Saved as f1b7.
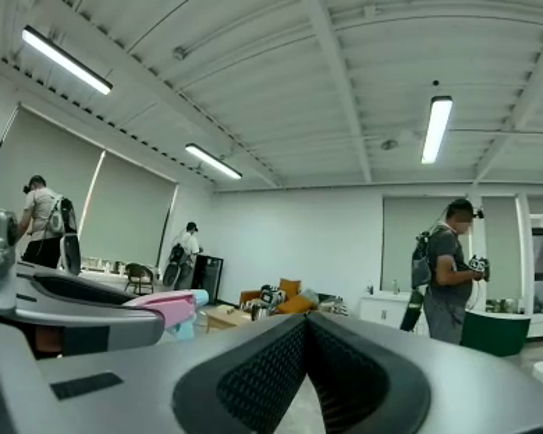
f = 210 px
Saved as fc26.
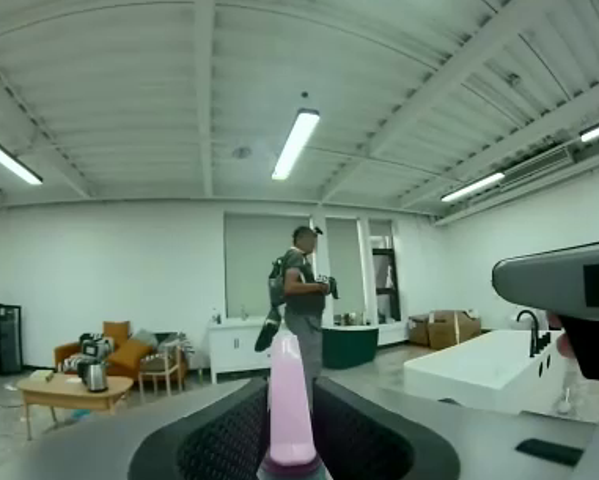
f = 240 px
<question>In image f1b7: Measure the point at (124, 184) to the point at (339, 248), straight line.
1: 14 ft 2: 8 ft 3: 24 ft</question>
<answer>1: 14 ft</answer>
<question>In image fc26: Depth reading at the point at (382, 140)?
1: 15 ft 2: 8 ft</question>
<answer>2: 8 ft</answer>
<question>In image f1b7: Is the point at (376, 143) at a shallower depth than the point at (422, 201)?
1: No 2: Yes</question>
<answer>2: Yes</answer>
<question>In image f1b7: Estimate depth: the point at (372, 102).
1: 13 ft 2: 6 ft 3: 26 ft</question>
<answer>2: 6 ft</answer>
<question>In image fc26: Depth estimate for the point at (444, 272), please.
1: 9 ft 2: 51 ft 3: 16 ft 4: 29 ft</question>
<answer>3: 16 ft</answer>
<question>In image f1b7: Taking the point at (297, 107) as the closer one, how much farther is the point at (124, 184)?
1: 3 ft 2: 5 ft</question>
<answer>2: 5 ft</answer>
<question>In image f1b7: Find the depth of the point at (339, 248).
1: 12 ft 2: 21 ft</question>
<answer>1: 12 ft</answer>
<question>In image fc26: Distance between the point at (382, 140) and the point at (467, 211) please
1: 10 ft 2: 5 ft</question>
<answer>1: 10 ft</answer>
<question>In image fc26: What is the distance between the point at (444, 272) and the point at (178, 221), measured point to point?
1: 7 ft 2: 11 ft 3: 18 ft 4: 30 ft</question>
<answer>3: 18 ft</answer>
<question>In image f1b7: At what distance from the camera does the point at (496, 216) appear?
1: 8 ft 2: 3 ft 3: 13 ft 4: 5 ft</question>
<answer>1: 8 ft</answer>
